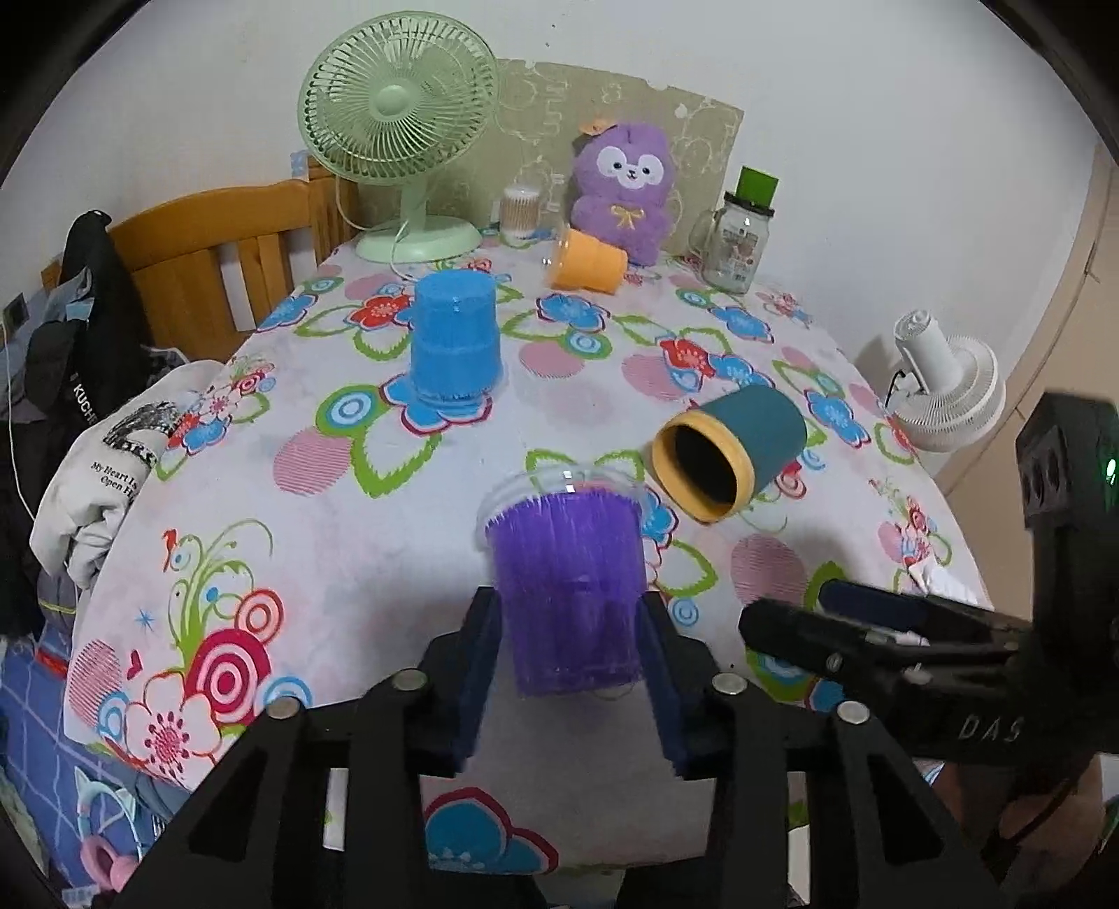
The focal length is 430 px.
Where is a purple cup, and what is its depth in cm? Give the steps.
Location: (561, 531)
Edges: (495, 585), (644, 572)
Apparent size = sqrt((644 - 495)^2 + (585 - 572)^2) = 150 px
Actual size: about 5.6 cm
Depth = focal length * actual size / apparent size = 430 * 5.6 / 150 = 16.1 cm
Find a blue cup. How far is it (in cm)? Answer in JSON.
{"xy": [456, 339], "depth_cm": 25.3}
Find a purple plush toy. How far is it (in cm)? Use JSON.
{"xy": [623, 172], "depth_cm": 45.3}
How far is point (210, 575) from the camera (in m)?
0.177
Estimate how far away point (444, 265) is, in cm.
46.2
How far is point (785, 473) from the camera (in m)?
0.296
